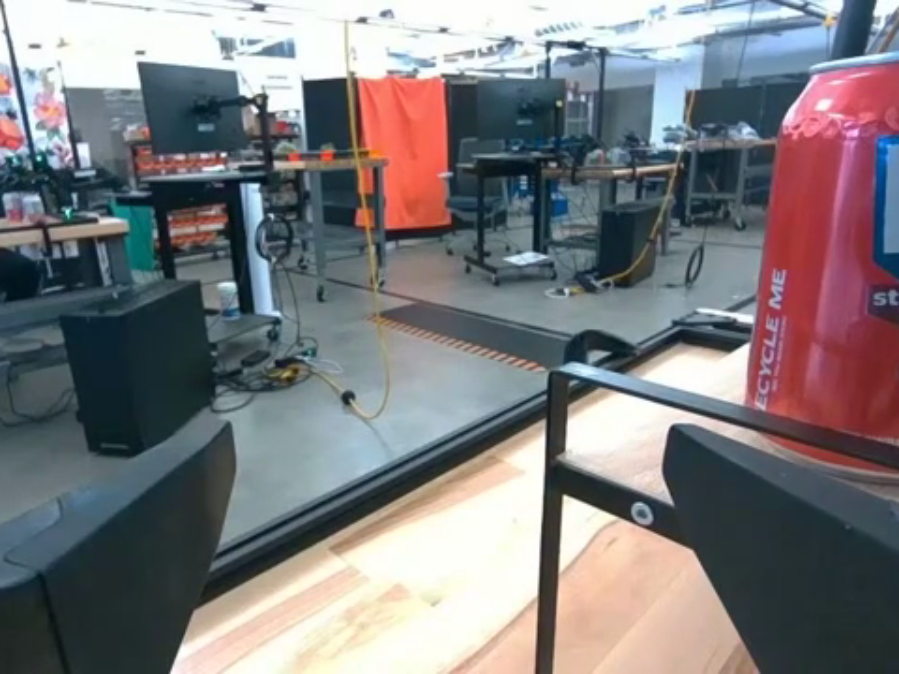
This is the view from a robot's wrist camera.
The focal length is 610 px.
Which way, and how far, should the hand shift sideways to be centered on the red can at column 890, row 263?
(a) right 12.1cm (b) left 12.1cm
(a)

In the image seen by the wrist camera, must the arm shift upward or downward to aim at the red can at column 890, row 263?
(a) down (b) up
(b)

How far past the fingertips, in the pointing direction, is the red can at column 890, row 263?
(a) 6.1cm (b) 2.8cm
(a)

